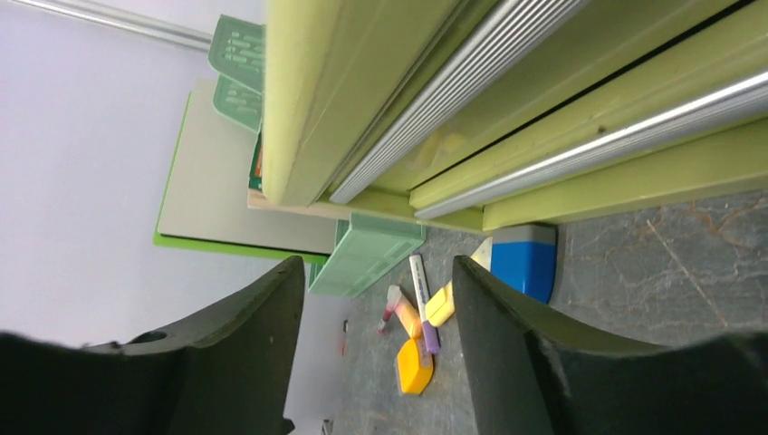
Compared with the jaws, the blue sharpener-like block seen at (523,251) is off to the right.
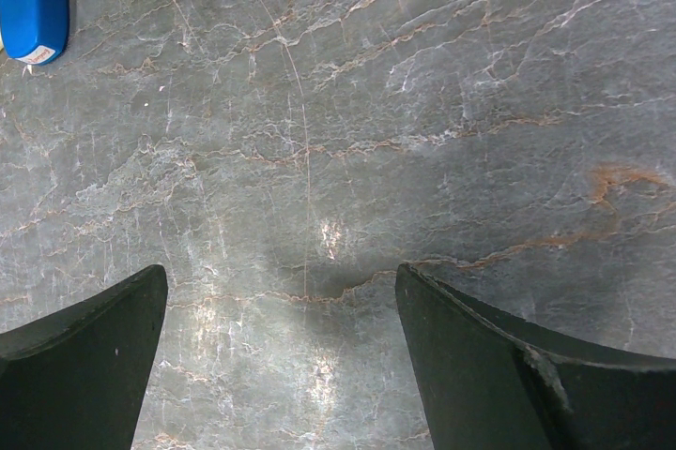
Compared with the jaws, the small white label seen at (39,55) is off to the left.
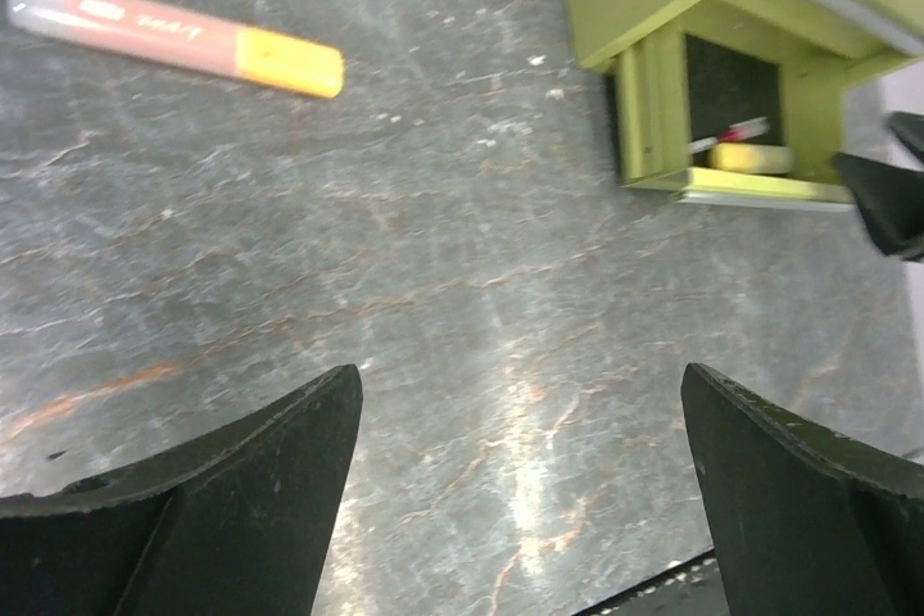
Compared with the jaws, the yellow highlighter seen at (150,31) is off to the left.
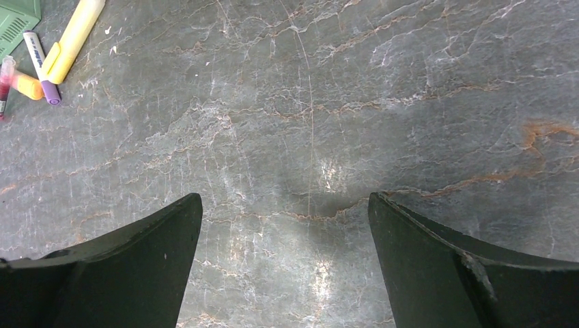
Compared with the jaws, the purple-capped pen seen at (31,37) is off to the left.
